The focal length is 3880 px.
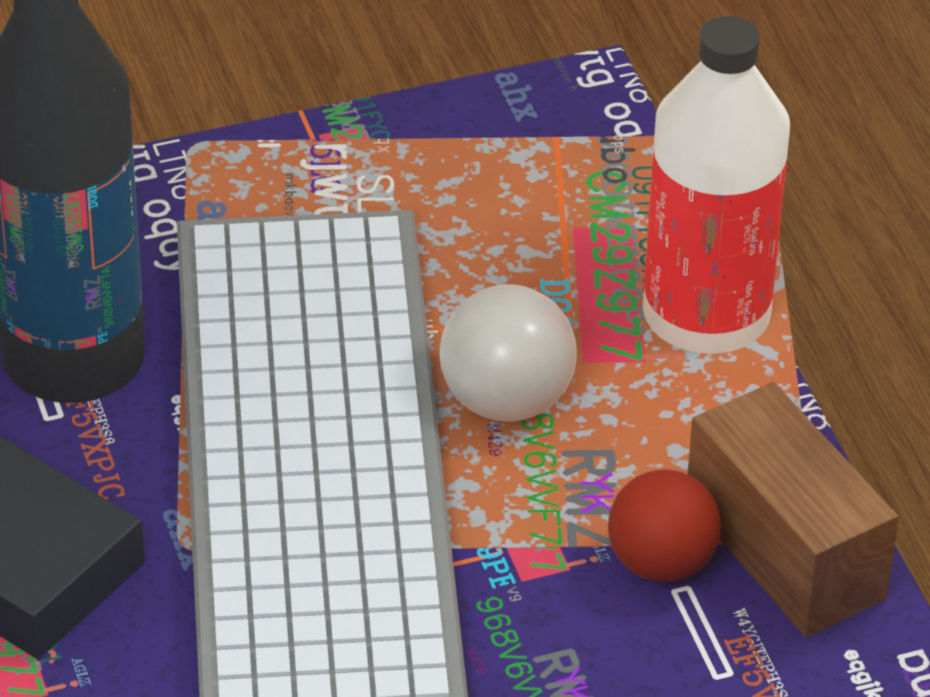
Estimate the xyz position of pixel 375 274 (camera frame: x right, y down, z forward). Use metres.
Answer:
(-0.048, -0.040, 2.088)

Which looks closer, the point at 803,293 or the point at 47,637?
the point at 47,637

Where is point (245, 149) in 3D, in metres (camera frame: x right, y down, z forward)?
(-0.124, -0.112, 2.182)

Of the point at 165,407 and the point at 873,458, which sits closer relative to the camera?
the point at 165,407

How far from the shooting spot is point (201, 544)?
6.404ft

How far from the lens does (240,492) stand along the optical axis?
6.488ft

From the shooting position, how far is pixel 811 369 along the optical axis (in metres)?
3.35

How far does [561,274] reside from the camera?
2.11 m

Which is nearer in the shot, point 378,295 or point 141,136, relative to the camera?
point 378,295

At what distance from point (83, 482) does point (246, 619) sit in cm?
14.1

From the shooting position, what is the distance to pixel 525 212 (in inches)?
84.60

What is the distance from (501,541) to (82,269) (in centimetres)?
25.5

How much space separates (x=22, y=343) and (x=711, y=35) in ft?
1.29

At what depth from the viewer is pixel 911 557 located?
3.20 metres

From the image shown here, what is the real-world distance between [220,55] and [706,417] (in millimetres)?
1740

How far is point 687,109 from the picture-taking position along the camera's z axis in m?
1.98

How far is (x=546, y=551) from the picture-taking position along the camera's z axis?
77.61 inches
